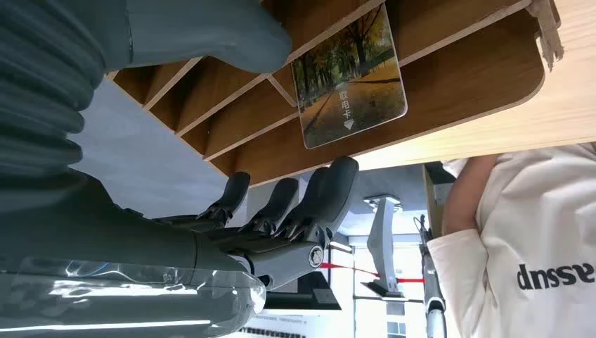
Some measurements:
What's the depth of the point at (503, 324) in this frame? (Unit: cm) Depth: 65.5 cm.
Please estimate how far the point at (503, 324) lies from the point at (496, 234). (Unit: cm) The distance is about 19.6 cm.
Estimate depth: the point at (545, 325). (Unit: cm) Maybe 61.6 cm.
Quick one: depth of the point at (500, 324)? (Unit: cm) Depth: 65.9 cm.
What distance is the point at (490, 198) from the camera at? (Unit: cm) 74.3 cm from the camera.
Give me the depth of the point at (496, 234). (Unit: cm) Estimated at 70.8 cm.
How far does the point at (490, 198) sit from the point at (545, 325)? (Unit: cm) Just about 28.1 cm.
